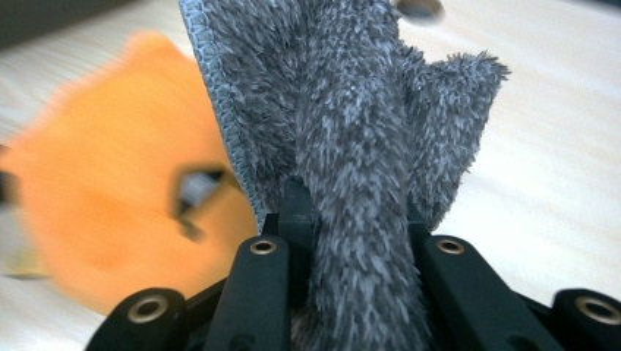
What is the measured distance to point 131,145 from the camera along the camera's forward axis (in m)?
0.137

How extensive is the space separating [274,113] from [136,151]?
7.7 centimetres

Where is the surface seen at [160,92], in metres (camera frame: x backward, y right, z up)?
(-0.148, -0.070, 0.039)

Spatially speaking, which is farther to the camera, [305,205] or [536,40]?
[536,40]

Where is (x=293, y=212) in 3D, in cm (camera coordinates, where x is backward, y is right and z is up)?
(-7.8, -0.4, -0.9)

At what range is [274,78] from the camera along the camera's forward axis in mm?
96

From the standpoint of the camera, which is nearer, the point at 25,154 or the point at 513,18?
the point at 25,154

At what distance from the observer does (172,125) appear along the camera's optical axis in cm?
14.3

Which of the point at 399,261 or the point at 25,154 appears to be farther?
the point at 25,154

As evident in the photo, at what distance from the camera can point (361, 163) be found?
0.244 ft

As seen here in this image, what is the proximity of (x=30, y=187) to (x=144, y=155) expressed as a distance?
4.7cm

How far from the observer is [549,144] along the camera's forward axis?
0.250 m

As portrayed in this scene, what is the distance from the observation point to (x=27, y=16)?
30.9 cm

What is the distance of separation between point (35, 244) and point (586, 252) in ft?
1.006

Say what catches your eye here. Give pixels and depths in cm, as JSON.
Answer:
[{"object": "orange toy", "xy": [110, 212], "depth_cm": 12.8}]

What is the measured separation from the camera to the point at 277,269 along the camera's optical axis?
2.56 inches

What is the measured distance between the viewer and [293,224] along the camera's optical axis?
76 millimetres

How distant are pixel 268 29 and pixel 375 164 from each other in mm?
53
